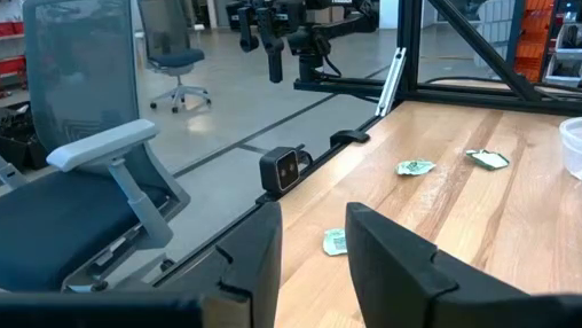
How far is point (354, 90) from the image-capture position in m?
0.840

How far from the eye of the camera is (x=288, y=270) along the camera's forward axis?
342 millimetres

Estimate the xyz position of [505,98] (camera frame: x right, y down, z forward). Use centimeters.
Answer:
(38.7, -11.9, 67.8)

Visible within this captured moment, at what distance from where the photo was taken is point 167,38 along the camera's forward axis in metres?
3.512

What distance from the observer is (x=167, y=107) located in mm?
3992

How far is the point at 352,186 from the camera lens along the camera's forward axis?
0.469m

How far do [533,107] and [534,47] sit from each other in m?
2.030

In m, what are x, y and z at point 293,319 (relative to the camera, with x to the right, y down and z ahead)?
(0.002, 0.120, 0.291)

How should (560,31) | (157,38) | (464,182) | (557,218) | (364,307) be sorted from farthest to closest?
(157,38)
(560,31)
(464,182)
(557,218)
(364,307)

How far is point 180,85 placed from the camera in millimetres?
4023

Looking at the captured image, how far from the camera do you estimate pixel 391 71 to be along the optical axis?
0.727m

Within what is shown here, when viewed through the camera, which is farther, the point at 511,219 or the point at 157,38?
the point at 157,38

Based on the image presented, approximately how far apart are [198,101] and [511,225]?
4056 millimetres

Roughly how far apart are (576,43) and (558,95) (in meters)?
1.769

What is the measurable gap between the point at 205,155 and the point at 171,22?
1610 millimetres

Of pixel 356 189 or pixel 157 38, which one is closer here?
pixel 356 189

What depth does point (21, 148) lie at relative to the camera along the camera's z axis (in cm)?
240.2

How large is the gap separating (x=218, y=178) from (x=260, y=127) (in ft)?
3.093

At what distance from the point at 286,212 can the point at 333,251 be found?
0.086 metres

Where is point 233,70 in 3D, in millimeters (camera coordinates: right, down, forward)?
(-811, -1301, 5093)

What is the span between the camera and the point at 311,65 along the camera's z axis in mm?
879

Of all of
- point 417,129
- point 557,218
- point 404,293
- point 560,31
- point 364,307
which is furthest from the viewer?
point 560,31

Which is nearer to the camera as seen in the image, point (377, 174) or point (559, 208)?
point (559, 208)
